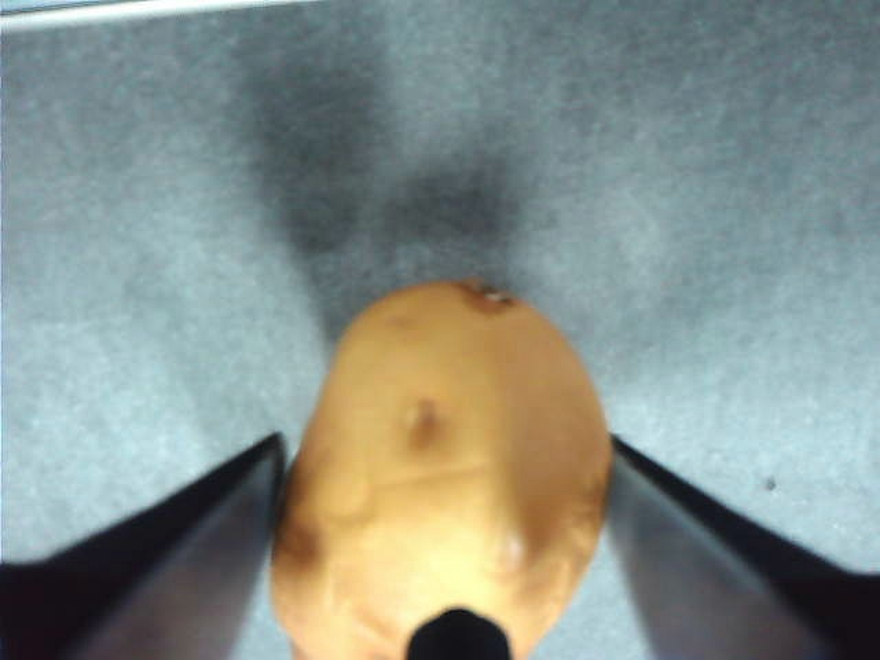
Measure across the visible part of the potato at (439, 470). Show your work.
Actual span ≈ 5.7 cm
Endpoints: (292, 470), (609, 470)
Span in the image = 609 − 292 = 317 px
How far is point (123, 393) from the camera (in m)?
0.157
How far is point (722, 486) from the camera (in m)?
0.159
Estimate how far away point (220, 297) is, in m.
0.145
